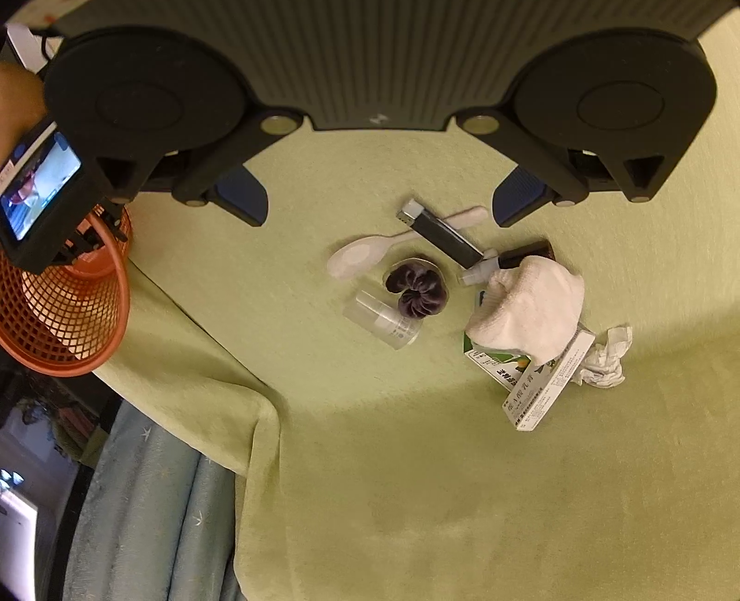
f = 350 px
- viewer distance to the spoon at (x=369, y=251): 31.7 cm
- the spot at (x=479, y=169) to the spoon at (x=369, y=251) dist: 12.6 cm
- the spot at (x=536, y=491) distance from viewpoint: 28.1 cm
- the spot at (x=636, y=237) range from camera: 24.0 cm
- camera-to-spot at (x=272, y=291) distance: 39.2 cm
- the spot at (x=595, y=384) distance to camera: 31.7 cm
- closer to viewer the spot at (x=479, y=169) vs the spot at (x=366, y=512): the spot at (x=479, y=169)
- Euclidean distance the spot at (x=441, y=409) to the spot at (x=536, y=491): 17.7 cm
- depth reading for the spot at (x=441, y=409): 43.4 cm
